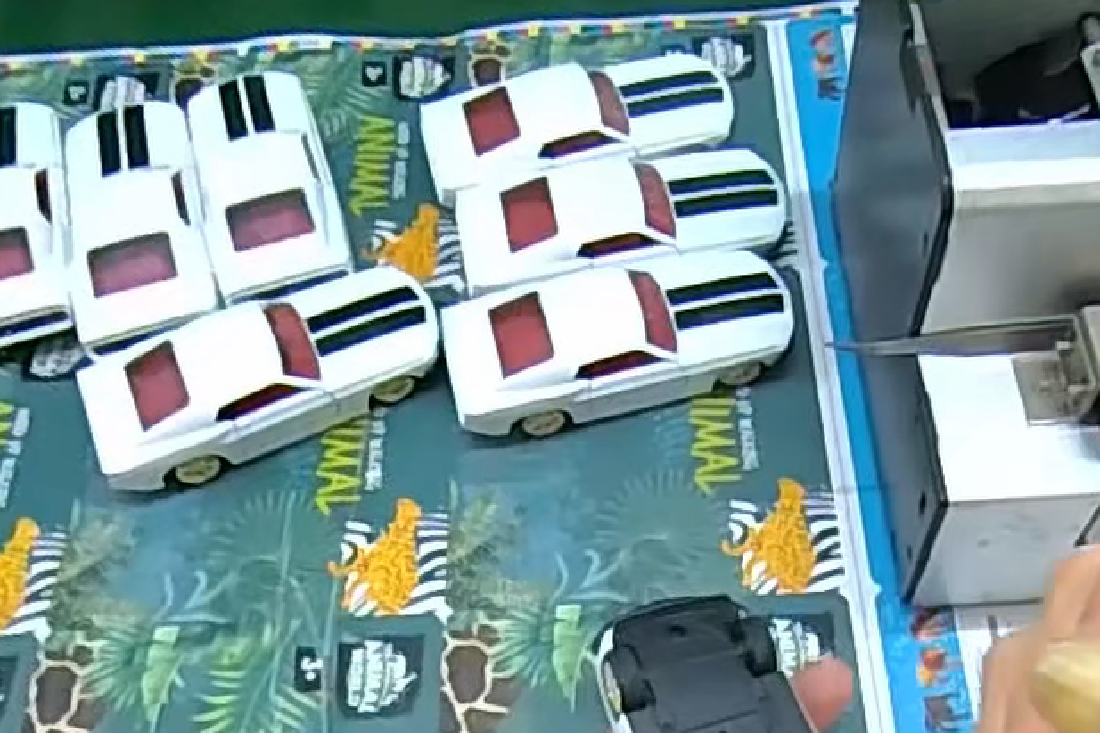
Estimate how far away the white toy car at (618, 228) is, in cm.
46.5
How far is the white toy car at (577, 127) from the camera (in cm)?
49.2
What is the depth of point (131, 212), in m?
0.460
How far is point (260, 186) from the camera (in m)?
0.470
